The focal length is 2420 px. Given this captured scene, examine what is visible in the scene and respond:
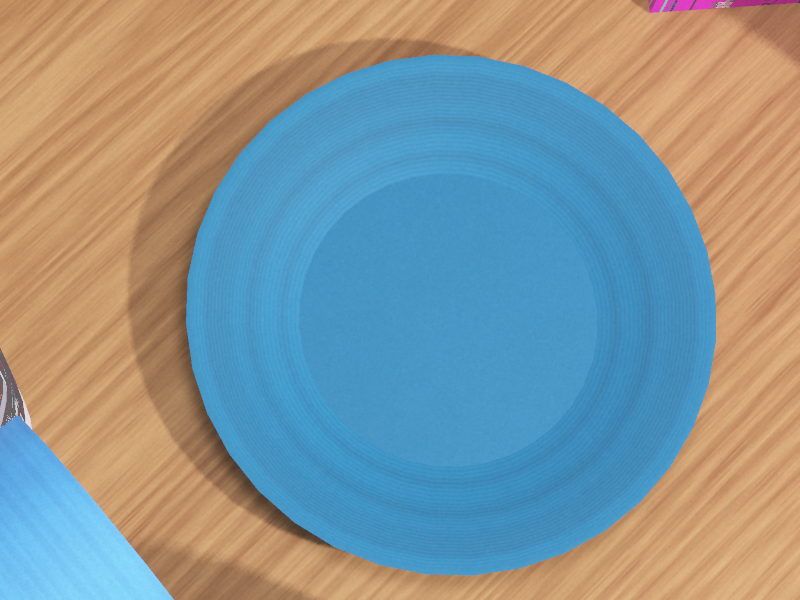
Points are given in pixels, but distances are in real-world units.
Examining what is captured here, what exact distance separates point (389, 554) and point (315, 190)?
158mm

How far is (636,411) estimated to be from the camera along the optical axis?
39.55 inches

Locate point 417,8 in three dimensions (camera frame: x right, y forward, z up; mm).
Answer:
(8, 1050, 126)

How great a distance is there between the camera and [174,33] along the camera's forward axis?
40.93 inches

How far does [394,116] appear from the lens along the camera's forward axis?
40.32 inches

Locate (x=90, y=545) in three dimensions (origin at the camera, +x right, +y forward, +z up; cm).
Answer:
(-8.6, 67.4, -6.8)

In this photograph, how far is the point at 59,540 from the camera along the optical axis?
674 mm

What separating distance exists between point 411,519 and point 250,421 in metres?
0.08

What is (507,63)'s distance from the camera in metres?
1.02

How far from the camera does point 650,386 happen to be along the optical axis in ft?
3.30

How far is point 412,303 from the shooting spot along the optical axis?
1.02 m

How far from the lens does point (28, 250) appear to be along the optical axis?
39.95 inches

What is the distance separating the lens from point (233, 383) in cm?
99.1

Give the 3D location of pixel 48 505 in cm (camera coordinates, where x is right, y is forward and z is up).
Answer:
(-9.8, 67.9, -5.8)

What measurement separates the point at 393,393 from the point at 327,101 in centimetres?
12.5

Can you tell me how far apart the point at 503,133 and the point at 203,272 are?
0.14 m

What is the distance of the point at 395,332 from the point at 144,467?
0.388ft

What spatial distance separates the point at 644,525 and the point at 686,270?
108mm
